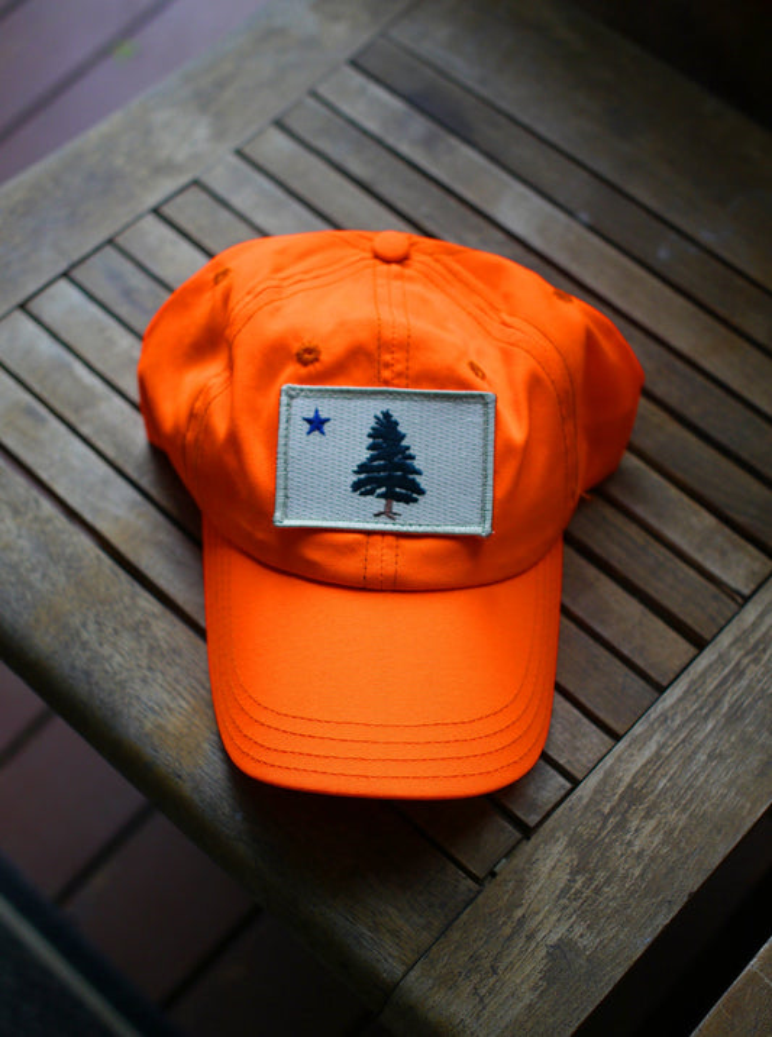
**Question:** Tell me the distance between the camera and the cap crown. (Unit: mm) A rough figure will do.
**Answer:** About 542 mm.

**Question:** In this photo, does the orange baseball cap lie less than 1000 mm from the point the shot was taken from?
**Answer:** Yes.

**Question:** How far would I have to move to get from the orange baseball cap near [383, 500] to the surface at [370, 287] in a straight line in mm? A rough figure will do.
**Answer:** About 86 mm.

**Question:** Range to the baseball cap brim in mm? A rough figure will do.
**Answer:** About 535 mm.

